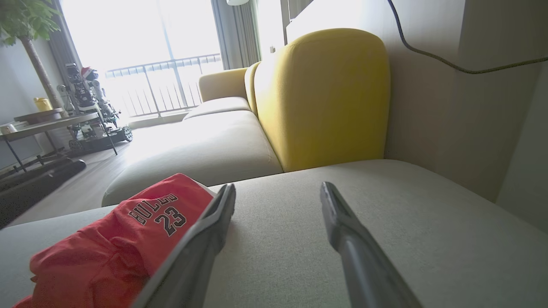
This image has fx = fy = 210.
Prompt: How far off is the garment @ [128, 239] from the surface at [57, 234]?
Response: 0.279 metres

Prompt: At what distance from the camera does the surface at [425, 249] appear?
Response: 0.249 metres

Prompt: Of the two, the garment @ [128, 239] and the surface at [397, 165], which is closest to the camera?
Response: the garment @ [128, 239]

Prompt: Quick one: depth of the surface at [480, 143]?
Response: 0.410 metres

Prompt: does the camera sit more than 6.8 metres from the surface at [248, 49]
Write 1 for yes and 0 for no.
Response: 0

